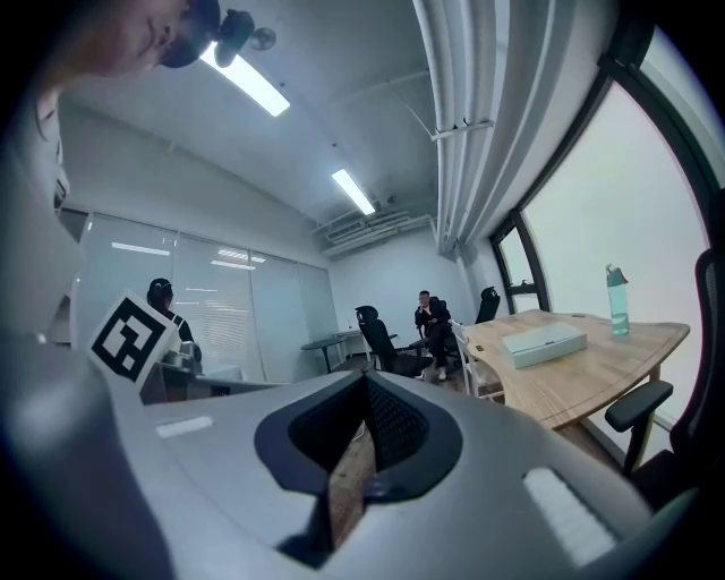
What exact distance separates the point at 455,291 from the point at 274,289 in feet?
11.327

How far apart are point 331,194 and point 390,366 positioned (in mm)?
3057

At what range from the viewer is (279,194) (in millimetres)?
2747

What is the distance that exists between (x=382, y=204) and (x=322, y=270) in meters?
2.107

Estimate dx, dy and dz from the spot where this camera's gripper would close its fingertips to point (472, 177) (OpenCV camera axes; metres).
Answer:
(0.941, -0.991, 1.093)

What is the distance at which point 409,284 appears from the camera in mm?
3668

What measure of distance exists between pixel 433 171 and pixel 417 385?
352.2cm

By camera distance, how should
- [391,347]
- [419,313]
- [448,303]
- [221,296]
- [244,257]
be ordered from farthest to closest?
[448,303], [419,313], [244,257], [221,296], [391,347]

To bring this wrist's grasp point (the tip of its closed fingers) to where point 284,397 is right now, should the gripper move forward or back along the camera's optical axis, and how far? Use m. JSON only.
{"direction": "back", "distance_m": 0.042}

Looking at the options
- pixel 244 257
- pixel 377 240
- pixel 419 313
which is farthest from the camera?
pixel 377 240

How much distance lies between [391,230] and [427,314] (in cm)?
200.8

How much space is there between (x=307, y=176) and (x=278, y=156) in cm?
58.8

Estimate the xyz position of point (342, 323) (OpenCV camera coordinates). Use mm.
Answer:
(-576, 962, 4131)

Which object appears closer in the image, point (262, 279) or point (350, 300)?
point (262, 279)

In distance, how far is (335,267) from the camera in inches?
173.17

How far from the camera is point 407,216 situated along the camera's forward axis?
11.429 ft

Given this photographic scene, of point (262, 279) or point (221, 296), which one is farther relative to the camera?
point (262, 279)

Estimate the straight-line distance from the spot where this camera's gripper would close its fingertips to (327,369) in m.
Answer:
3.245

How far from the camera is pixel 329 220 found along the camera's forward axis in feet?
12.567

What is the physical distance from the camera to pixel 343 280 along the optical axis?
4272 millimetres

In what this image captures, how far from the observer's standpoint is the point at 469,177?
1199mm

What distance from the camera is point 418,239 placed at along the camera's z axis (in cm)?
369.6

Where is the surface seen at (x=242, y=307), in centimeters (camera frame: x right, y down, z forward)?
(-173.8, 32.5, 209.5)

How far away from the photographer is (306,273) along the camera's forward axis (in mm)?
3570

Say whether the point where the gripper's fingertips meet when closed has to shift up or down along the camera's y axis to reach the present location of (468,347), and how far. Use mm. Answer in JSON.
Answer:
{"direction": "down", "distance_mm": 324}

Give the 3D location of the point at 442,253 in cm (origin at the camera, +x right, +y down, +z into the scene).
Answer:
(165.1, -68.1, 347.3)
